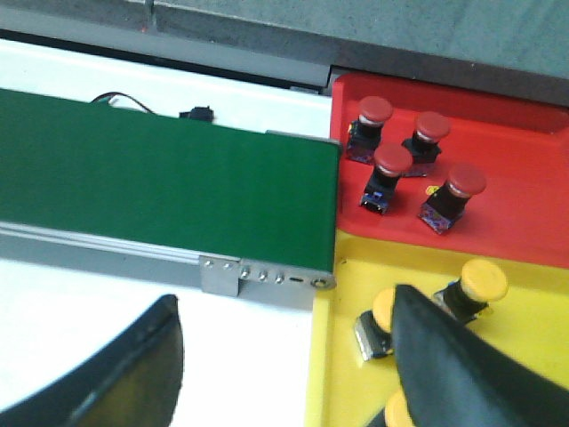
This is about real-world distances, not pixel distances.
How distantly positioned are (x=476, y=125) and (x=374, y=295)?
11.82 inches

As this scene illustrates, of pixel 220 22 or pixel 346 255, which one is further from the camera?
pixel 220 22

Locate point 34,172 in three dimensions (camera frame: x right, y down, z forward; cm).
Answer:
(-21.4, -2.7, 38.1)

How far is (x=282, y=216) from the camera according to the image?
1.251 feet

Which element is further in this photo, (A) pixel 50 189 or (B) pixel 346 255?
(B) pixel 346 255

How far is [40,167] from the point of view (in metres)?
0.39

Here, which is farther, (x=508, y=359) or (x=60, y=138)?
(x=60, y=138)

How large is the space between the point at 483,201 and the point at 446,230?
0.07 meters

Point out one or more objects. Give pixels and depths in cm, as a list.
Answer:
- yellow tray (525, 357): 40.0 cm
- red tray (497, 169): 53.7 cm

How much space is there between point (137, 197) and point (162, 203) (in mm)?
22

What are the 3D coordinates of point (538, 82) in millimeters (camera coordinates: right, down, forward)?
(301, -142, 517)

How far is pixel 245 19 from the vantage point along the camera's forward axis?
0.51 meters

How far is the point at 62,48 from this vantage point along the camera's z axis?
0.59 metres

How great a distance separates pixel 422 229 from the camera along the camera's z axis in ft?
1.54

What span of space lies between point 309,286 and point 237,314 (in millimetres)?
78

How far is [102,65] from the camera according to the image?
578mm

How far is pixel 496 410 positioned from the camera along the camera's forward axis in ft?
0.20

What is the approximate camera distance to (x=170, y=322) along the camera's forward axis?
9.9cm
